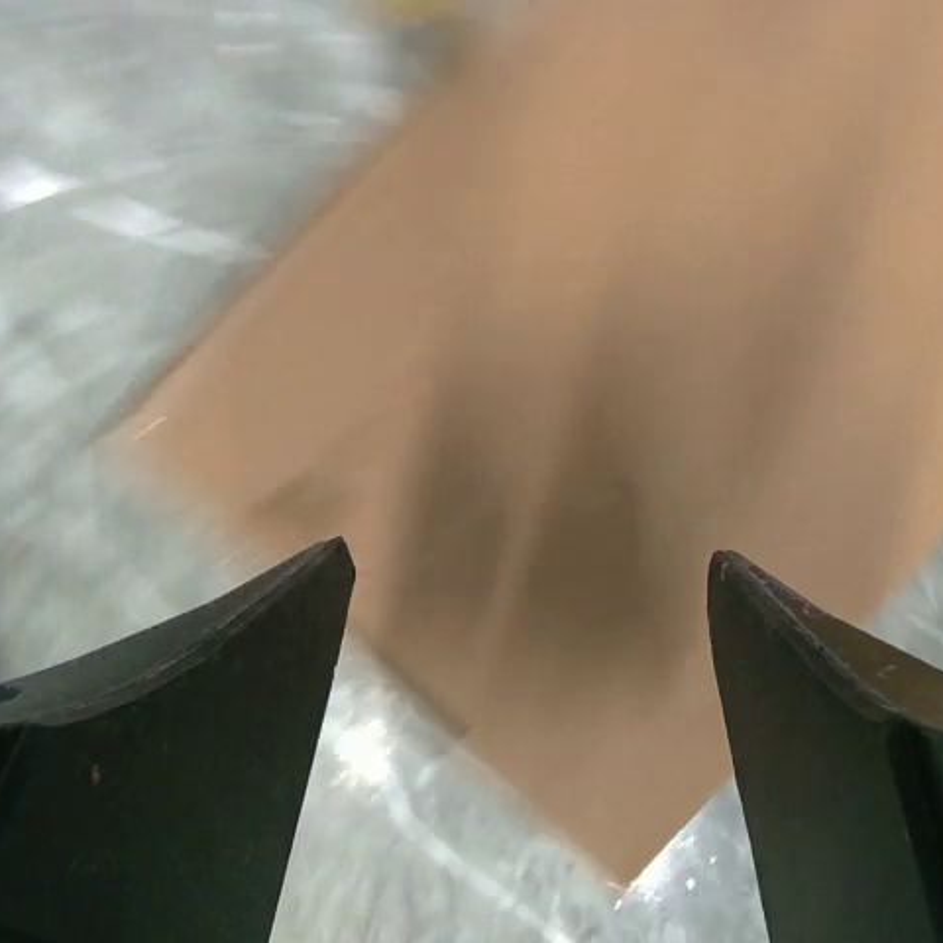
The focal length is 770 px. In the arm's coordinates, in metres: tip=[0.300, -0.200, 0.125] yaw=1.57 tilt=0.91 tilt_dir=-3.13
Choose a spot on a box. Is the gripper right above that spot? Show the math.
Box: at (745, 276)
Where the gripper would land: (539, 550)
Error right in the picture ≈ 0.054 m
Error up in the picture ≈ 0.073 m
Picture right, in the arm's axes = (cos(yaw), sin(yaw)) = (cos(1.57), sin(1.57)) = (0.001, 1.000)
Picture up, in the arm's axes = (-sin(yaw), cos(yaw)) = (-1.000, 0.001)
Move = error right × picture right + error up × picture up = 0.054 × (0.001, 1.000) + 0.073 × (-1.000, 0.001) = (-0.073, 0.054) m
New position = tip + move = (0.300, -0.200) + (-0.073, 0.054) = (0.227, -0.146) m
Distance to move = √((-0.073)² + 0.054²) = 0.091 m
Lined up (within 0.02 m)? 0.091 ≥ 0.02, so no
